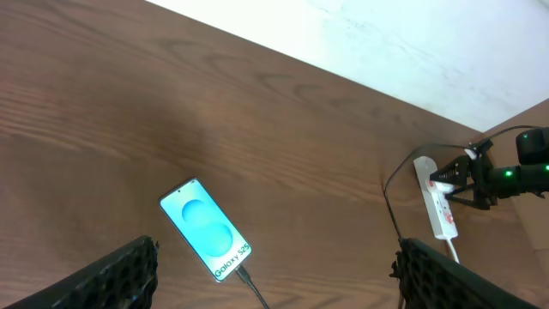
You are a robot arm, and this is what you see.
(1) What's the biggest dimension of the phone?
Solution: 0.144m.
(2) Any idea how wide the phone is?
Solution: 0.066m.
